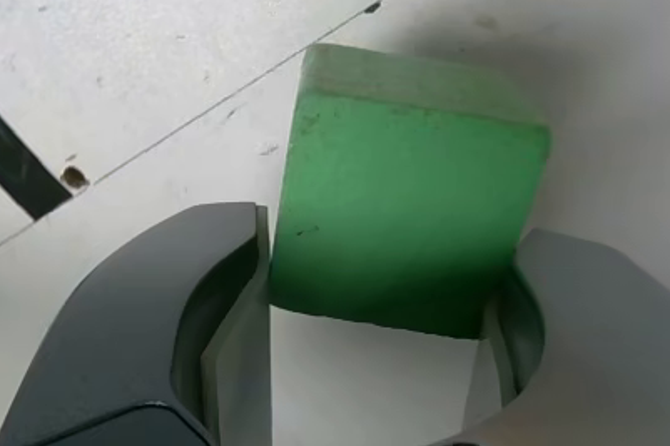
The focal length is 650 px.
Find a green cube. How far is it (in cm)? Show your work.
Pixel: (416, 154)
Edge pixels: (285, 173), (526, 212)
Apparent size = √((526 − 285)² + (212 − 173)²) = 244 px
Physical size ≈ 3.6 cm
Depth = focal length × physical size ÷ apparent size = 650 × 3.6 ÷ 244 = 9.6 cm
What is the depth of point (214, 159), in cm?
21.1
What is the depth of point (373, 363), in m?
0.249
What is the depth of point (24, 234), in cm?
23.9
